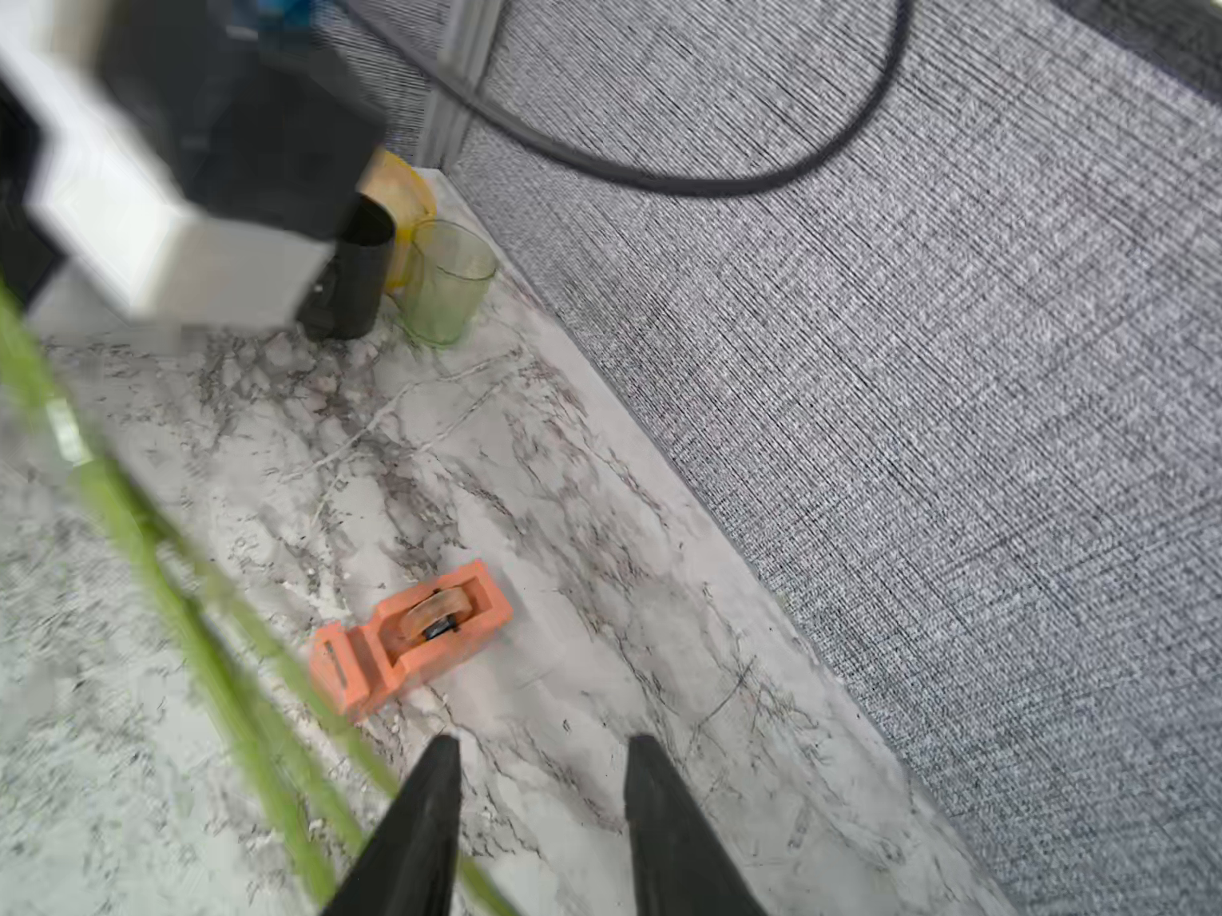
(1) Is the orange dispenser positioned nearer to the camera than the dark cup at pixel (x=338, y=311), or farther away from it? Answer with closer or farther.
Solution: Closer.
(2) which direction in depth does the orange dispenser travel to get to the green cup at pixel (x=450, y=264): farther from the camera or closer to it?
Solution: Farther.
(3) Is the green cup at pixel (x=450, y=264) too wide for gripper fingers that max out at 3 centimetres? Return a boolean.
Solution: True
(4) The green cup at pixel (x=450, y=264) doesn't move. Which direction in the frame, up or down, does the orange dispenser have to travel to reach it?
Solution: Up.
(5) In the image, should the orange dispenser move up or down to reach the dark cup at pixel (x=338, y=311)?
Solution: Up.
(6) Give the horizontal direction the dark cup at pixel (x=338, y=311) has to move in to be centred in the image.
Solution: Right.
